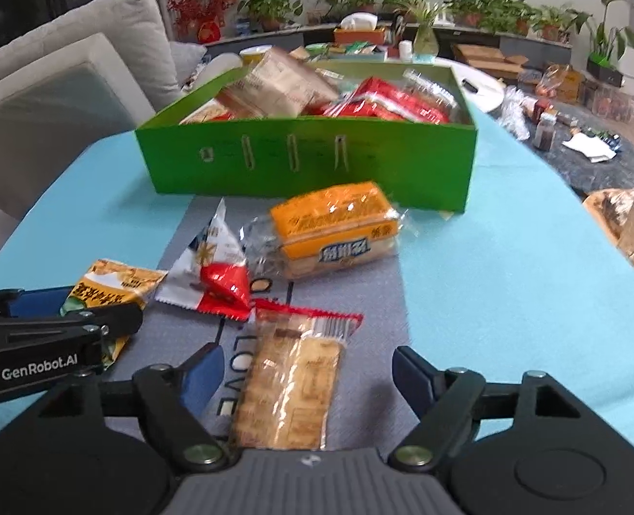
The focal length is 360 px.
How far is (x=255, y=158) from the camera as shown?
0.872 ft

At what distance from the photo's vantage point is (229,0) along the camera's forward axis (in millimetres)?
1886

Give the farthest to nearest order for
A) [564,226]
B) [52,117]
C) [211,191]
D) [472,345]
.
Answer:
[52,117] → [211,191] → [564,226] → [472,345]

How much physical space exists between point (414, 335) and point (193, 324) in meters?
0.124

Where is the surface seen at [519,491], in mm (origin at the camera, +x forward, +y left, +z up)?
(41, -32, -36)

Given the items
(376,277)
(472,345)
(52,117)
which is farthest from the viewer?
(52,117)

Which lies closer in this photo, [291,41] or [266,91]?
[266,91]

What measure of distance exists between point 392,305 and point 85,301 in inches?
7.25

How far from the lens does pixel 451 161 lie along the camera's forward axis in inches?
8.98

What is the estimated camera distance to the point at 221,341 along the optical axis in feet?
0.618

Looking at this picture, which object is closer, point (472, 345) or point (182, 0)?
point (472, 345)

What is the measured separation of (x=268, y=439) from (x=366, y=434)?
5.0 cm

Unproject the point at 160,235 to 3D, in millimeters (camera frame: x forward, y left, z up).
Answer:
(269, 125, 18)

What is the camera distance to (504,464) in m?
0.048

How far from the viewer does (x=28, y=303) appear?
16.7 cm

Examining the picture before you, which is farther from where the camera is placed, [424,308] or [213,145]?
[213,145]

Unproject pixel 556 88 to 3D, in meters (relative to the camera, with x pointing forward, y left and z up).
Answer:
(1.887, -1.674, 1.179)

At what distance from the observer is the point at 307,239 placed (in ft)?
0.643

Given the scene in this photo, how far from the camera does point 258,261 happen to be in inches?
9.11

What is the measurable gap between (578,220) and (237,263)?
10.56 inches

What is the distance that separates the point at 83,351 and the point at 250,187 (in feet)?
0.639

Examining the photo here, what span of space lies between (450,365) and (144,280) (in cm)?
17.9

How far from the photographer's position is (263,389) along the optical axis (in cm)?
12.8
